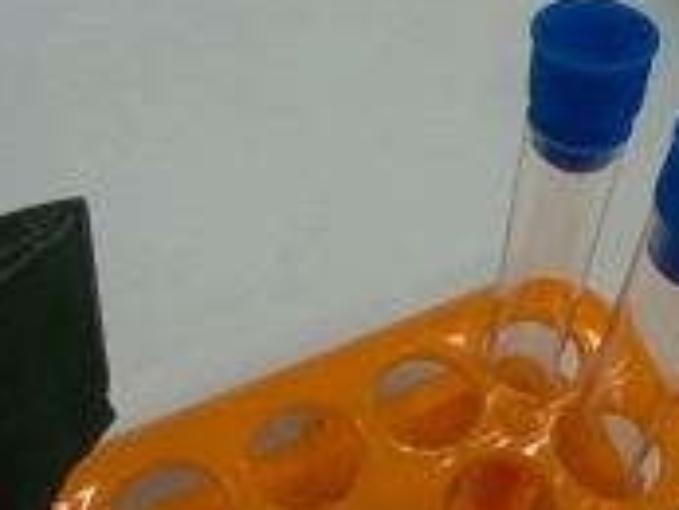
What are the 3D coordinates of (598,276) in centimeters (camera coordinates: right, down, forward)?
(7.2, 0.6, 22.9)

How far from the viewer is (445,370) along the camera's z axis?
15.6cm

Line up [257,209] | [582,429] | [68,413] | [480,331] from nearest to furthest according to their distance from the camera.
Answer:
[68,413]
[582,429]
[480,331]
[257,209]

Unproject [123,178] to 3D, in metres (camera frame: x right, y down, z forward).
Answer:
(-0.060, -0.022, 0.250)

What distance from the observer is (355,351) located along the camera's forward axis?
15.4 centimetres

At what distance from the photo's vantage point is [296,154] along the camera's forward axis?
10.13 inches

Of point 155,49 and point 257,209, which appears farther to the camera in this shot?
point 155,49

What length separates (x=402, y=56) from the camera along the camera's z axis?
0.956 feet

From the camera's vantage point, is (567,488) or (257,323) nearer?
(567,488)

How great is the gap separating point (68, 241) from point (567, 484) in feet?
0.30

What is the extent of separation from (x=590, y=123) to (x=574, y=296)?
0.04 metres

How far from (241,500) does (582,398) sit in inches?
2.19

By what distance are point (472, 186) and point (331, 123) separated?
0.05 meters

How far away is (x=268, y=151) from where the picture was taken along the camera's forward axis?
10.18 inches

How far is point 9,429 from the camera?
0.08 m

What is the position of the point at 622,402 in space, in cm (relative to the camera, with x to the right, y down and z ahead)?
(4.3, 2.2, 12.6)

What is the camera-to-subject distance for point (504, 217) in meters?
0.24

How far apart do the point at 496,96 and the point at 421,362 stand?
0.476ft

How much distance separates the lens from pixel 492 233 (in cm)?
23.9

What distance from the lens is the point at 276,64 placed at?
287mm

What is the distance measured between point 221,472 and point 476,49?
203 mm

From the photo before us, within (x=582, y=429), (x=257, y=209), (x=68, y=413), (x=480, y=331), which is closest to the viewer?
(x=68, y=413)

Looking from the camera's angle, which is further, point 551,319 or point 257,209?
point 257,209
